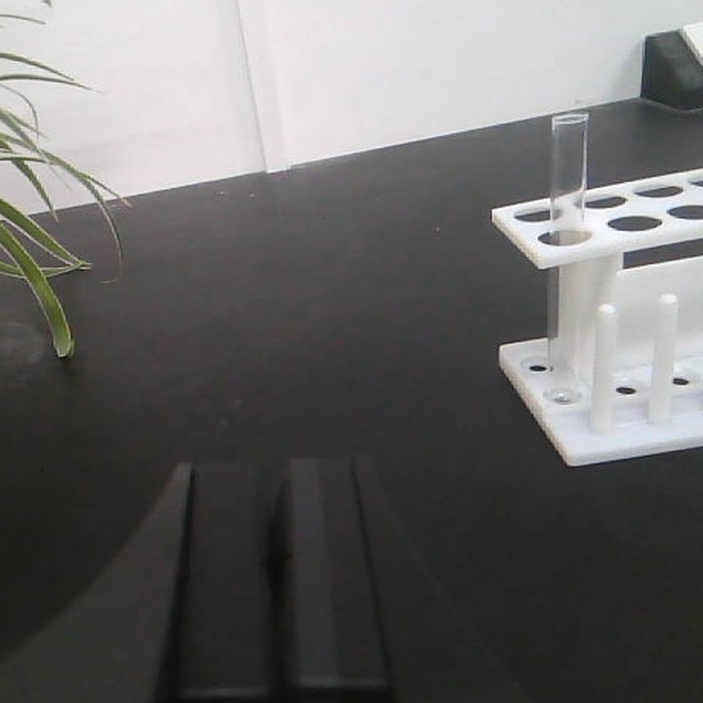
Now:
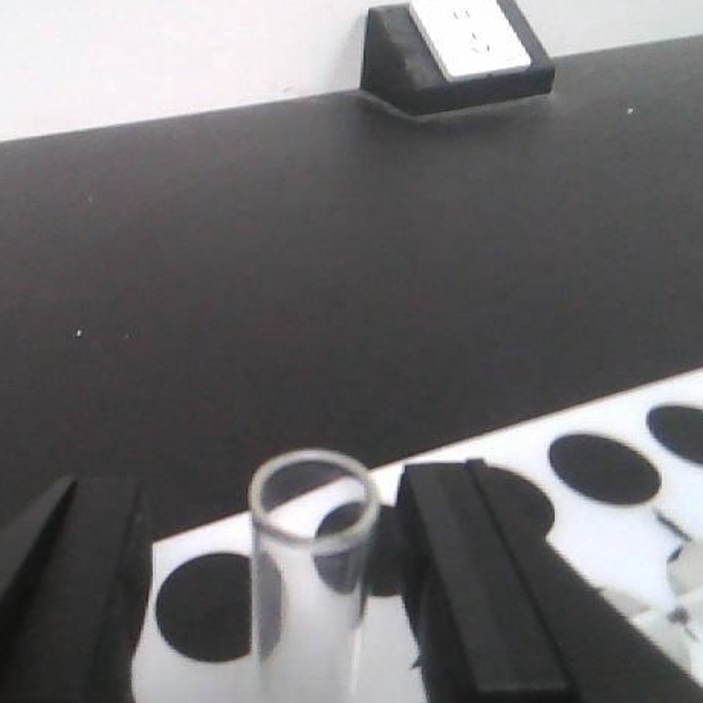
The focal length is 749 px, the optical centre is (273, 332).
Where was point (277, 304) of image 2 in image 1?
hidden
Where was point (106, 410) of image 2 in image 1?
[458, 258]
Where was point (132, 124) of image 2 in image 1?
[459, 133]
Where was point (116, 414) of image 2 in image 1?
[465, 259]
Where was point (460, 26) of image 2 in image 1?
out of view
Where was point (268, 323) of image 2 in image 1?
hidden
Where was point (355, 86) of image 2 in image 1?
[635, 95]
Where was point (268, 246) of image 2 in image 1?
hidden
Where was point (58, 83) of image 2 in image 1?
[411, 108]
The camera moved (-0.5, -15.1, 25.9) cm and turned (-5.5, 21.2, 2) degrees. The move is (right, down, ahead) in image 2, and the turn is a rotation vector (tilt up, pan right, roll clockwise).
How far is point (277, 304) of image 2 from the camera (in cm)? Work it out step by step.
In image 1: hidden, so can't triangulate
Depth by eye ≈ 39.9 cm
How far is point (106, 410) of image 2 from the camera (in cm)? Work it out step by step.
In image 1: (458, 258)
Lens distortion: small
Corrected for the turn = (458, 258) rotated by (5.5, -21.2, -2) degrees = (173, 184)
Shift in y = 184 - 410 = -226 px
Pixels from centre = 184 - 332 = -148 px
Depth = (focal length · move down - pixels from centre · move ahead) / shift = (749 · (-15.1) - (-148) · 25.9) / (-226) = (-11309.9 - (-3833.2)) / (-226) = -7476.7 / (-226) = 33.1 cm
